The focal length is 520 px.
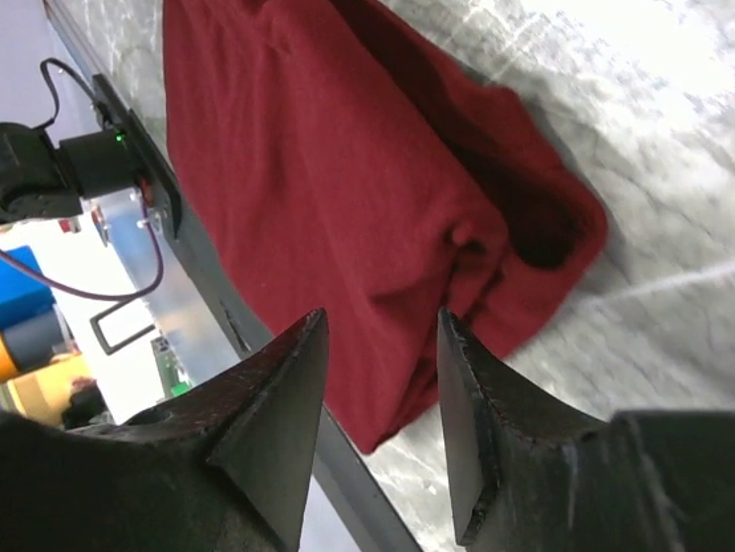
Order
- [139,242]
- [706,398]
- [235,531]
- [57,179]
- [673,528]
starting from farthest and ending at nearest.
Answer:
[139,242] → [57,179] → [706,398] → [235,531] → [673,528]

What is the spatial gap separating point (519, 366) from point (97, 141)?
486mm

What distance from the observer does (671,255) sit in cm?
13.0

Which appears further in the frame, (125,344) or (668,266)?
(125,344)

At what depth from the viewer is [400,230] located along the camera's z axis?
6.06 inches

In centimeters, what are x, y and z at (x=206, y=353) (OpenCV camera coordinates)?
(-20.0, 9.6, 66.5)

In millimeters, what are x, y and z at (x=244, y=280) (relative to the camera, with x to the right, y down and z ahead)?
(-68, 2, 295)

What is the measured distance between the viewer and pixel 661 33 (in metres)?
0.111

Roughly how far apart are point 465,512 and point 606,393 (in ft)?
0.340

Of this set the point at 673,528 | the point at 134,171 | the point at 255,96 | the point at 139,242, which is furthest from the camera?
the point at 139,242

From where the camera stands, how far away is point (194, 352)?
2.396ft

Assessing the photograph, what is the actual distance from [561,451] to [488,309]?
0.427 feet

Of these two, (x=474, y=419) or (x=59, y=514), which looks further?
(x=474, y=419)

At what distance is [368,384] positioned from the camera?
0.243 metres

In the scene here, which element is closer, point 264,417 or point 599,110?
point 264,417

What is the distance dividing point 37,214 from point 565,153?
50.6 cm

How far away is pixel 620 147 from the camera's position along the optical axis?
0.425ft

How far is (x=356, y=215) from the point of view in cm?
16.9

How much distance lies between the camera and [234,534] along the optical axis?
0.234ft

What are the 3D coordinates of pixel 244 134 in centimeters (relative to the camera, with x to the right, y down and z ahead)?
(-5.6, -6.5, 24.2)

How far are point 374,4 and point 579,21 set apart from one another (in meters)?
0.080

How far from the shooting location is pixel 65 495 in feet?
0.138

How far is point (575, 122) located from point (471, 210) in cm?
3.7
